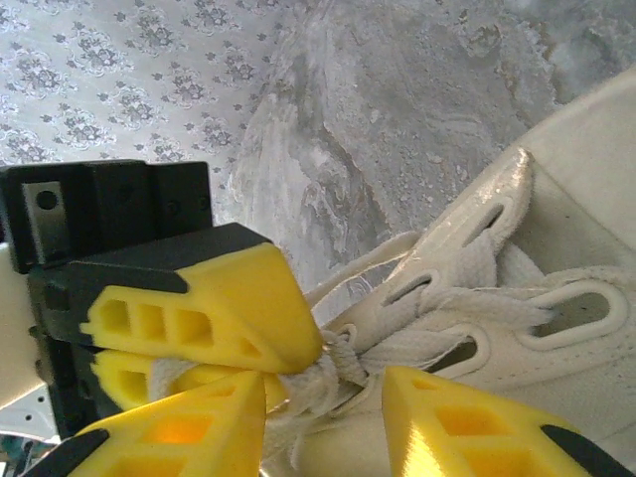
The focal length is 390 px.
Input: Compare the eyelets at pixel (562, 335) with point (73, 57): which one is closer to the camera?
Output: the eyelets at pixel (562, 335)
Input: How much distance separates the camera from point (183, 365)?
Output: approx. 10.4 cm
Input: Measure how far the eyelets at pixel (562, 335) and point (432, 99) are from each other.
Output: approx. 17.9 cm
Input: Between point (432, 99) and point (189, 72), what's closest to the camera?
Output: point (432, 99)
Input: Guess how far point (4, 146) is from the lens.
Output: approx. 57.1 cm
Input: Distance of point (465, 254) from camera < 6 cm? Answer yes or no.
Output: no
